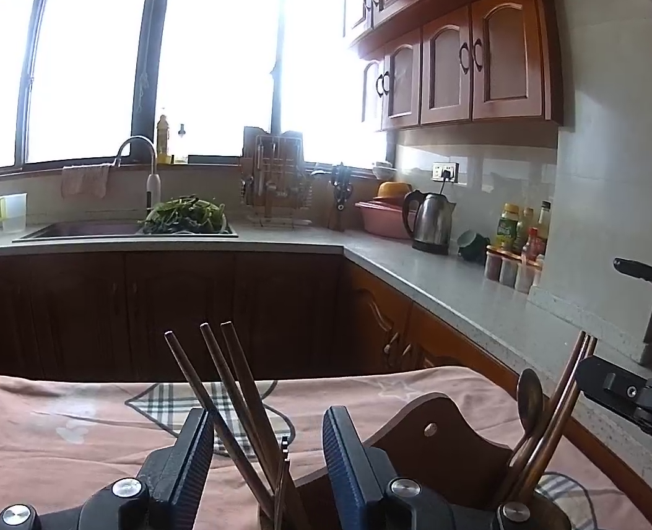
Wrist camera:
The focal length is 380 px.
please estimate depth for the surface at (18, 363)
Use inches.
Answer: Approximately 39.2 inches.
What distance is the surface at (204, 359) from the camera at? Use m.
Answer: Somewhere near 1.239 meters.
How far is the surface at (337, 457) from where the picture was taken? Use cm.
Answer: Looks like 9.3 centimeters.
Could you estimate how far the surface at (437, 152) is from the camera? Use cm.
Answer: Maybe 170.2 centimeters.
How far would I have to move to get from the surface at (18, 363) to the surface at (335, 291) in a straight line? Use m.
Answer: The distance is about 1.181 meters.
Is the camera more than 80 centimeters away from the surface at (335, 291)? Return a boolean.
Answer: true
